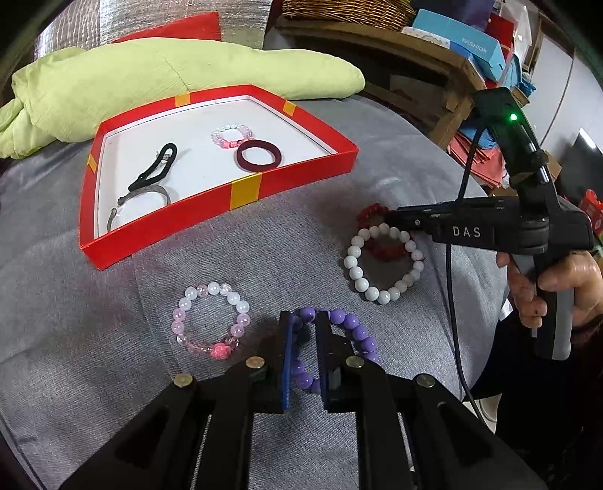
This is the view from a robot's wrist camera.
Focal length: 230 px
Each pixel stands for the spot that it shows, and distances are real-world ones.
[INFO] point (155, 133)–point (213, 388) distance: 32 centimetres
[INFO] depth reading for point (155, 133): 23 centimetres
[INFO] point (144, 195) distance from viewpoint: 17 centimetres
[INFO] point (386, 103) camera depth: 70 centimetres
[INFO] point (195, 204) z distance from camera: 15 centimetres
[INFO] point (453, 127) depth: 53 centimetres
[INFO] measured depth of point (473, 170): 84 centimetres
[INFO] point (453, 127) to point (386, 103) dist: 29 centimetres
